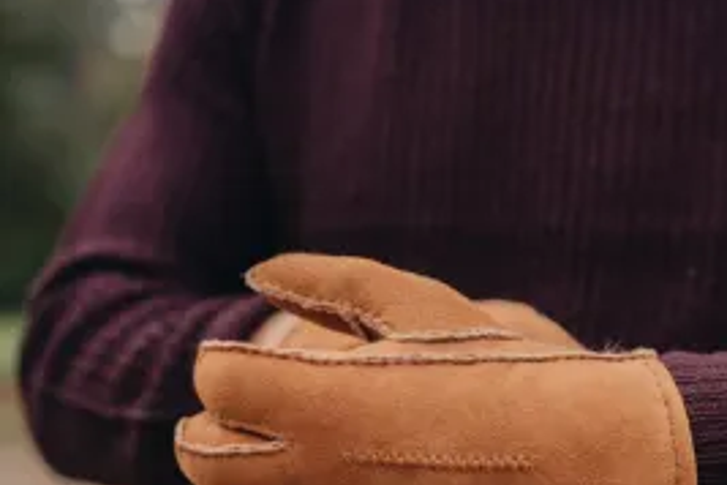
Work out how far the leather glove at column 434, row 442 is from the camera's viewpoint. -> 89.5 cm
